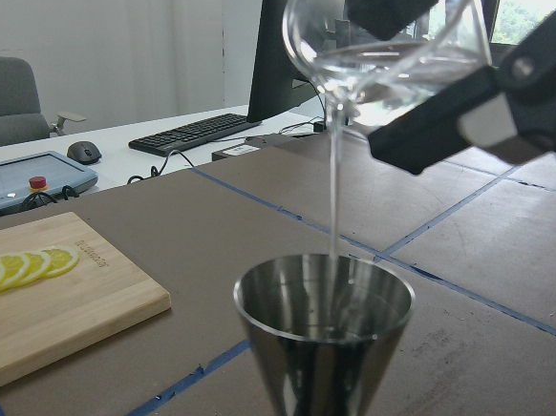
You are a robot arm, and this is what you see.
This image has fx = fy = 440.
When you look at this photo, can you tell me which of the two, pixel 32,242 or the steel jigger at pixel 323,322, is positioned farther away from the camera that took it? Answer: pixel 32,242
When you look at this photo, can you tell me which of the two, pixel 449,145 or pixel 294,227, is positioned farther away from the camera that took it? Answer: pixel 294,227
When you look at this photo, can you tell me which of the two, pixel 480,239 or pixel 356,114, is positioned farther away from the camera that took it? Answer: pixel 480,239
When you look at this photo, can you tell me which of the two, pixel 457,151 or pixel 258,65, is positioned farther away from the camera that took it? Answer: pixel 258,65
